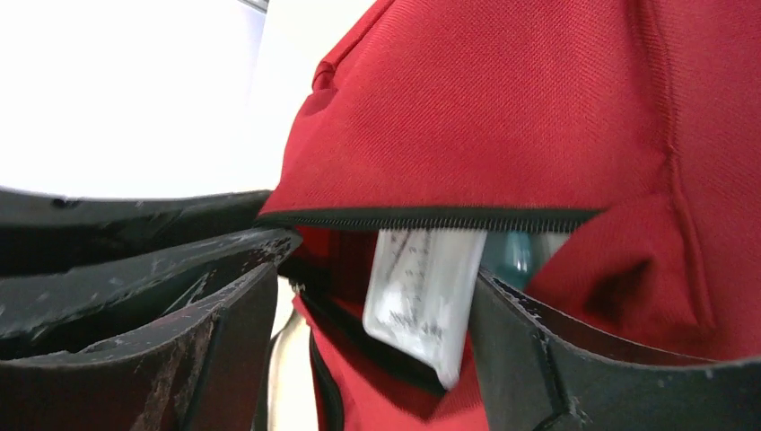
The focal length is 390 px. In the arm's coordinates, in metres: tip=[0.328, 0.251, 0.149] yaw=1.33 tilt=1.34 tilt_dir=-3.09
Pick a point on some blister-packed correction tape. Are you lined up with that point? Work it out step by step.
Blister-packed correction tape: at (426, 260)
Spot straight below the gripper: (390, 274)
Gap right in the picture ≈ 0.019 m
Gap up in the picture ≈ 0.003 m
Picture right, in the arm's axes = (cos(yaw), sin(yaw)) = (cos(1.33), sin(1.33)) = (0.238, 0.971)
Picture up, in the arm's axes = (-sin(yaw), cos(yaw)) = (-0.971, 0.238)
Move = gap right * picture right + gap up * picture up = 0.019 * (0.238, 0.971) + 0.003 * (-0.971, 0.238) = (0.002, 0.019) m
New position = tip + move = (0.328, 0.251) + (0.002, 0.019) = (0.330, 0.270) m
Distance to move = sqrt(0.002^2 + 0.019^2) = 0.019 m
Lined up (within 0.02 m)? 0.019 < 0.02, so yes
